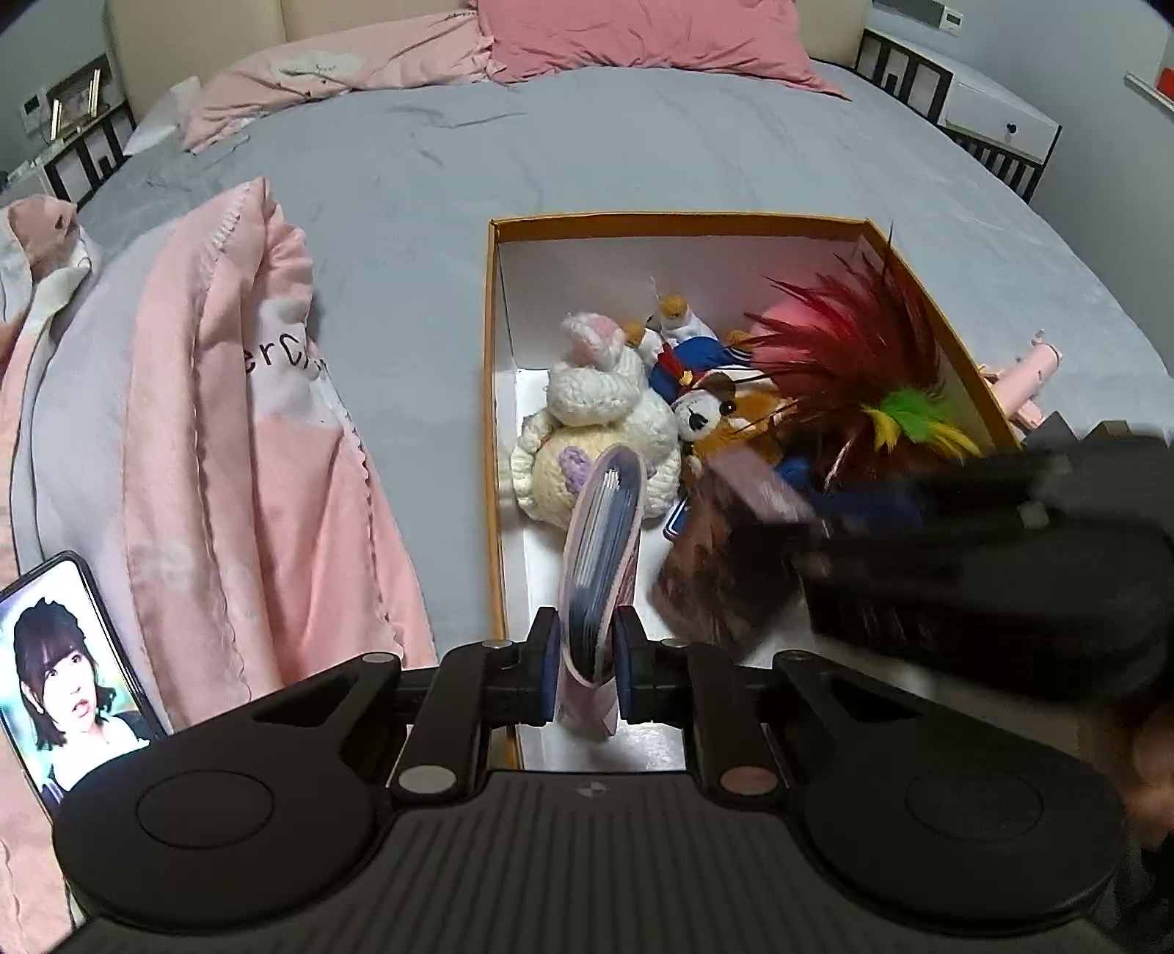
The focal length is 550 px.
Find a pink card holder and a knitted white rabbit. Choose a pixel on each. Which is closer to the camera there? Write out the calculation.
Pink card holder: pixel (596, 581), depth ≈ 14.5 cm
Knitted white rabbit: pixel (601, 402), depth ≈ 23.7 cm
Comparison: 14.5 < 23.7
Closer to the camera: pink card holder
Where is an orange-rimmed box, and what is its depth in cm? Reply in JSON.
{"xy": [552, 266], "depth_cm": 27.2}
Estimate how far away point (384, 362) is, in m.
0.35
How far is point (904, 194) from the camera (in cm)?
54.2
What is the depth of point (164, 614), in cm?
15.2
